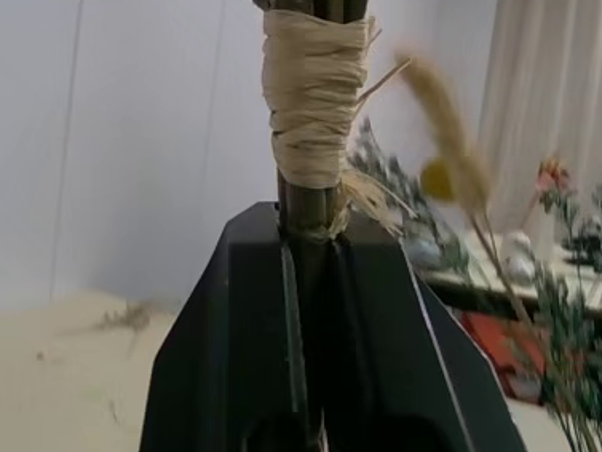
Q: Let me know the depth of the raffia wrap located at [316, 101].
A. 4 cm
B. 8 cm
A: B
Q: How far away from the viewer does the spot at [494, 385] sit?
A. 7 cm
B. 12 cm
C. 21 cm
D. 4 cm
A: A
Q: From where the camera is, is the spot at [67, 67] the more distant one compared to the spot at [272, 230]?
A. Yes
B. No
A: A
